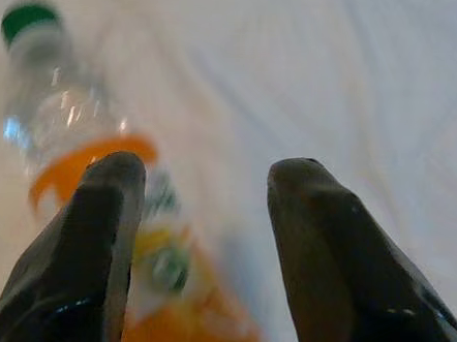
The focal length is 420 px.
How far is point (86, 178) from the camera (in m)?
0.09
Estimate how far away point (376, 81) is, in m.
0.24
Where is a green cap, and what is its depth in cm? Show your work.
Location: (29, 19)
Edge pixels: (1, 31), (51, 8)
Size in the image = sqrt((51 - 1)^2 + (31 - 8)^2) = 55 px
Actual size: about 2.8 cm
Distance = focal length * actual size / size in the image = 420 * 2.8 / 55 = 21.4 cm
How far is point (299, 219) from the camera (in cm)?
8.1
